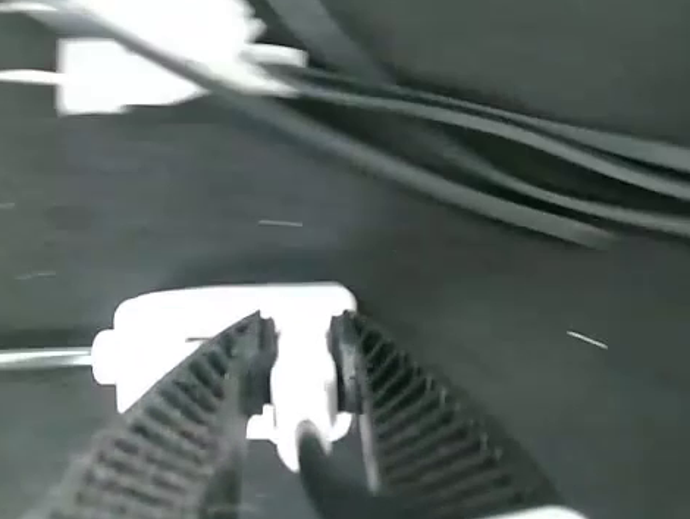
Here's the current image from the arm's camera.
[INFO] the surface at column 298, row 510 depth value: 17.0 cm
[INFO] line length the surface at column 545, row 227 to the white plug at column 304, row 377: 6.3 cm
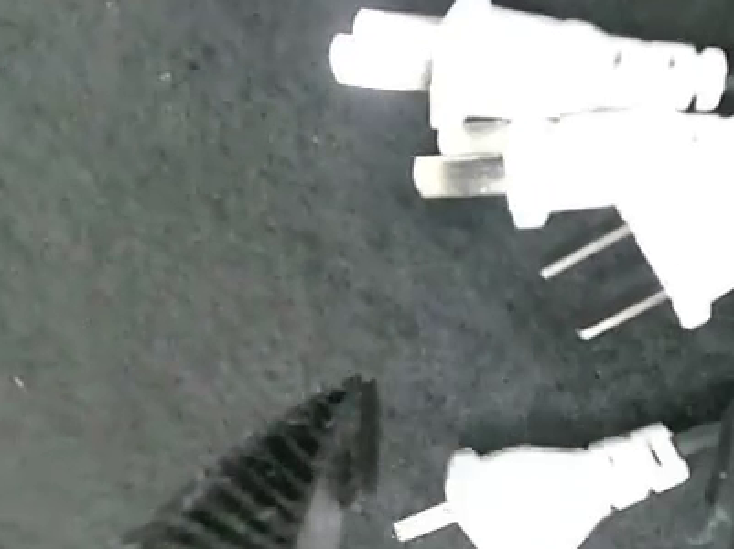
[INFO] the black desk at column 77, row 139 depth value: 15.8 cm
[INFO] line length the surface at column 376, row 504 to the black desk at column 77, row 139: 9.1 cm
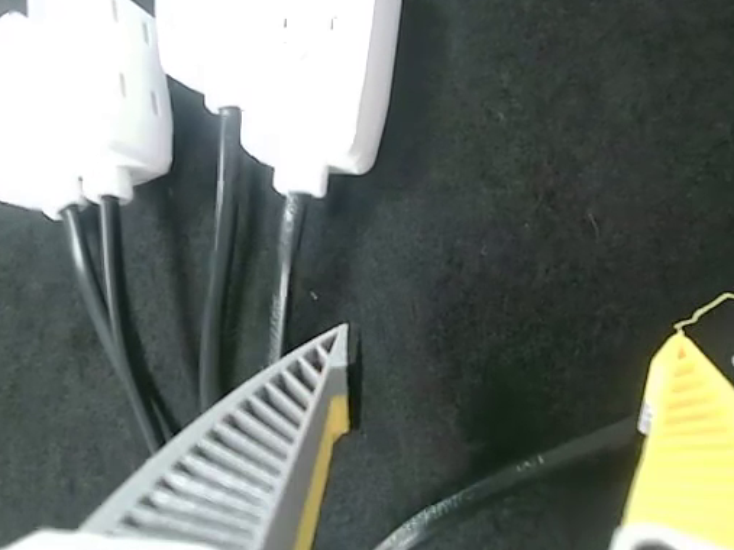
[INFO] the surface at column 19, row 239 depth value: 20.1 cm
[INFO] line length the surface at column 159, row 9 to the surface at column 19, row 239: 8.3 cm
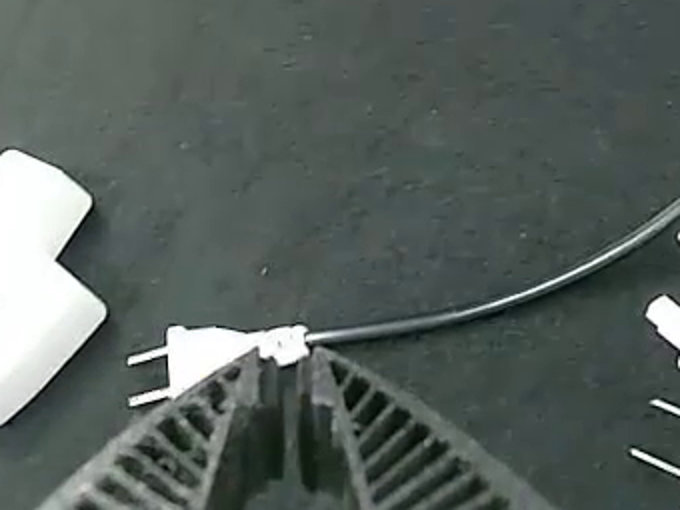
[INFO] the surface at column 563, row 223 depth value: 24.6 cm
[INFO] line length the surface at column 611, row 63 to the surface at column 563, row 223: 5.4 cm
